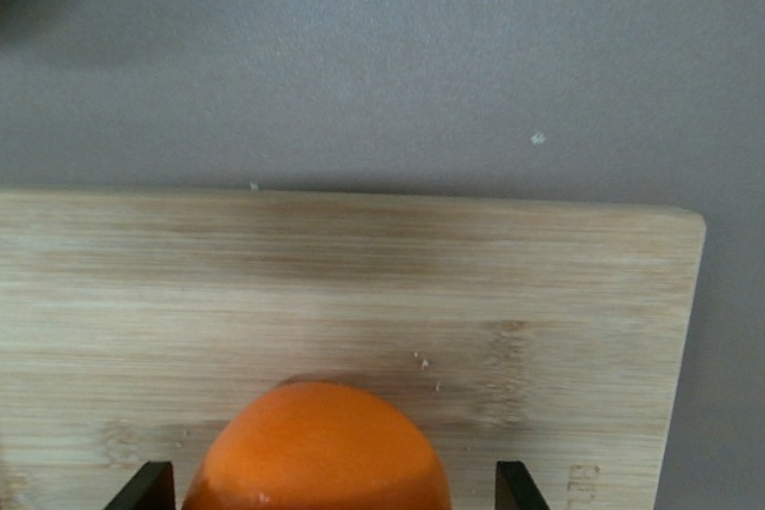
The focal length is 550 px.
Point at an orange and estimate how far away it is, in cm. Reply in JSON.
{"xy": [317, 499], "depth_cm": 12.4}
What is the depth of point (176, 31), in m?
0.16
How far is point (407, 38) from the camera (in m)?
0.16
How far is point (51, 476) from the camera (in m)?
0.18
